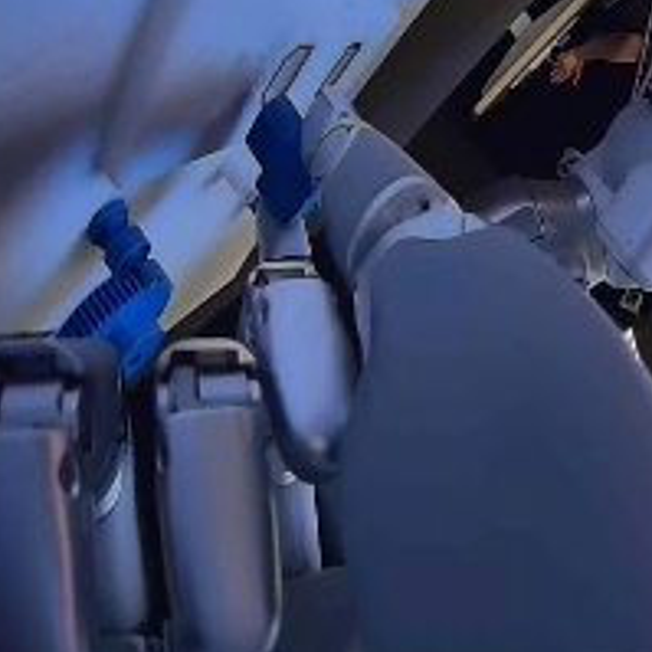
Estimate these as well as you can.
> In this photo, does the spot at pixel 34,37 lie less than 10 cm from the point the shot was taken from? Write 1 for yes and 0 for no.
1
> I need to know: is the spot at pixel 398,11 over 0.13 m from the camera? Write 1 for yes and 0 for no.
1
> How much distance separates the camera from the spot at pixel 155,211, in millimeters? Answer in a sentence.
From the lens, the spot at pixel 155,211 is about 150 mm away.
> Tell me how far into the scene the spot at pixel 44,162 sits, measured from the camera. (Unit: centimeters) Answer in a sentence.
The estimated depth of the spot at pixel 44,162 from the camera is 8.5 cm.
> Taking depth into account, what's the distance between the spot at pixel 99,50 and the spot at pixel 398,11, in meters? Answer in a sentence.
The straight-line distance between the spot at pixel 99,50 and the spot at pixel 398,11 is 0.135 m.
